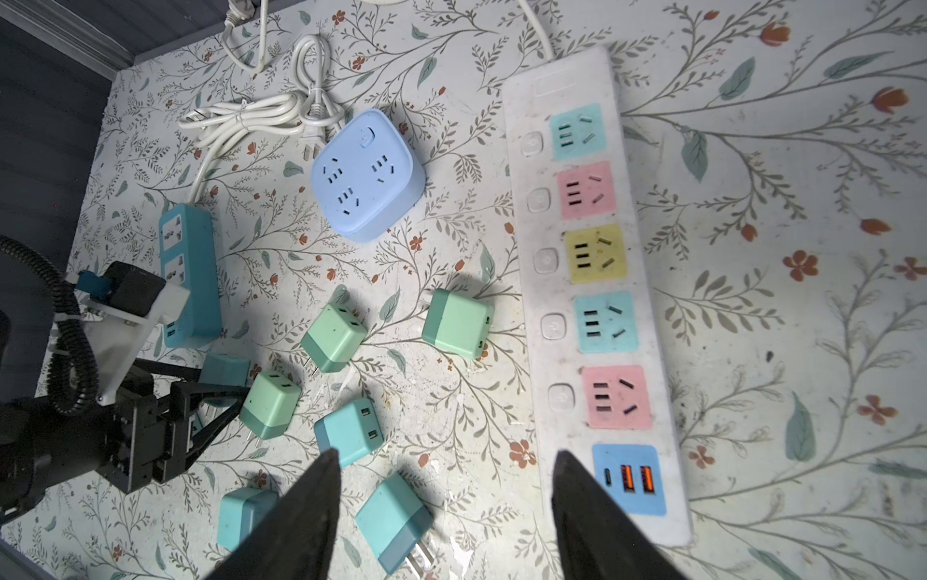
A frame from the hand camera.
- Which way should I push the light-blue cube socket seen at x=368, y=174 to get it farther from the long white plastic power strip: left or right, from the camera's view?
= left
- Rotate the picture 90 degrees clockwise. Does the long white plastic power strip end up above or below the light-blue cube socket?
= below
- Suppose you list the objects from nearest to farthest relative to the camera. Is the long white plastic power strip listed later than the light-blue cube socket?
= no
